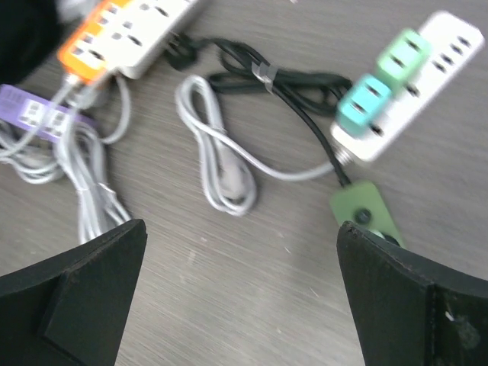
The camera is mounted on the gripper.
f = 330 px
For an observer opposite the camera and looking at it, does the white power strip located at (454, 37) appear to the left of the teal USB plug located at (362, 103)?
Yes.
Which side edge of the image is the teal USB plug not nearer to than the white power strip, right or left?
Right.
